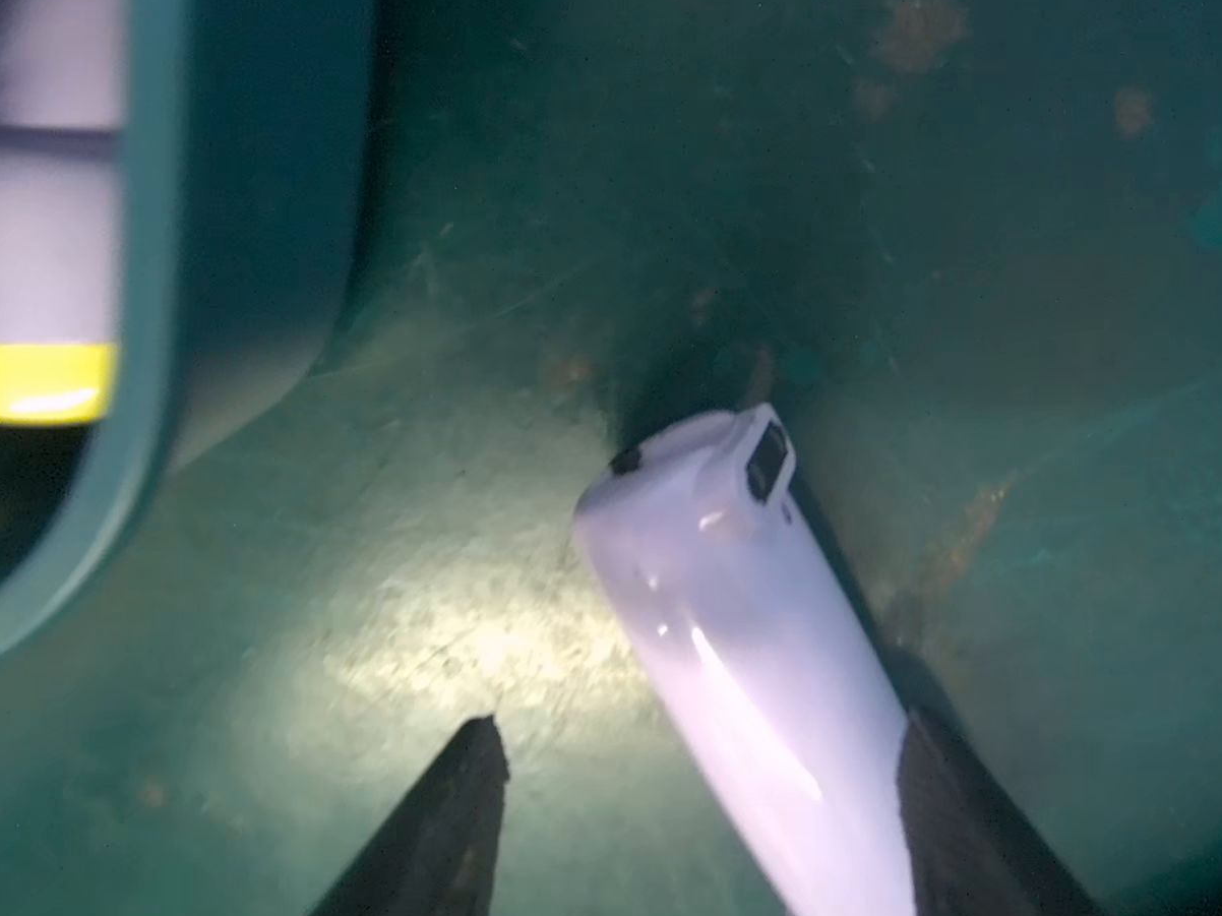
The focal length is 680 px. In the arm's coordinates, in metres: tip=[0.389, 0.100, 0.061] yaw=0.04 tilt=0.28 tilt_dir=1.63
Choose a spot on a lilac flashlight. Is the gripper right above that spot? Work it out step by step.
Lilac flashlight: at (750, 644)
Going straight down, the gripper lands at: (708, 703)
Error right in the picture ≈ 0.006 m
Error up in the picture ≈ 0.011 m
Picture right, in the arm's axes = (cos(yaw), sin(yaw)) = (cos(0.04), sin(0.04)) = (0.999, 0.040)
Picture up, in the arm's axes = (-sin(yaw), cos(yaw)) = (-0.040, 0.999)
Move = error right · picture right + error up · picture up = 0.006 · (0.999, 0.040) + 0.011 · (-0.040, 0.999) = (0.006, 0.011) m
New position = tip + move = (0.389, 0.100) + (0.006, 0.011) = (0.395, 0.111) m
Length of the move = √(0.006² + 0.011²) = 0.013 m
Lined up (within 0.02 m)? 0.013 < 0.02, so yes
